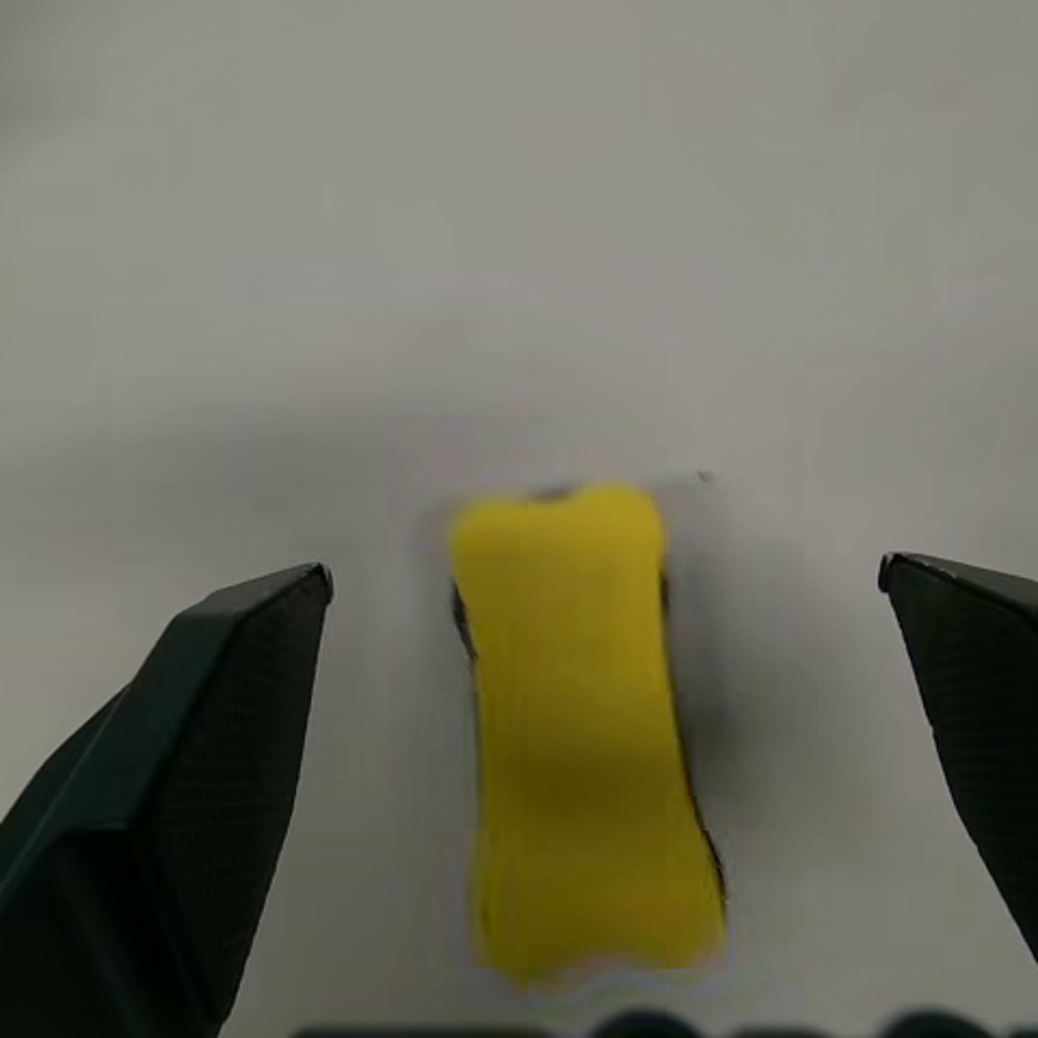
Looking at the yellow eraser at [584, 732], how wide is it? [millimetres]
Close to 28 mm.

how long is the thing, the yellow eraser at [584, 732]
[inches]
It's 2.6 in long.

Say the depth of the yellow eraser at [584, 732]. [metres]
The depth is 0.120 m.

